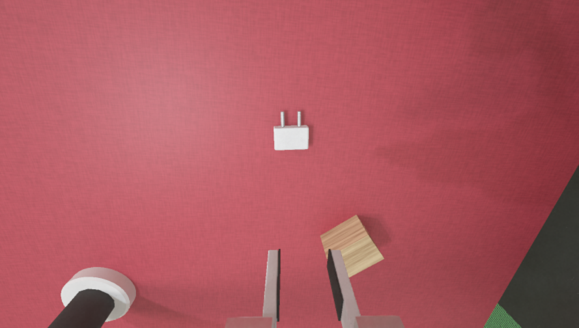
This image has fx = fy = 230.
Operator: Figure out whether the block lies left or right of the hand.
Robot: Right
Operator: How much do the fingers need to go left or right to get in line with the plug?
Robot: 0.2cm left
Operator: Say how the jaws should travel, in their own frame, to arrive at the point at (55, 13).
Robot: 22.5cm left, then 13.7cm up, then 17.0cm forward
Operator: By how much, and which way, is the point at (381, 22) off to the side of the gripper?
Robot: 9.2cm right
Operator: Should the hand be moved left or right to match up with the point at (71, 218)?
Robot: Left
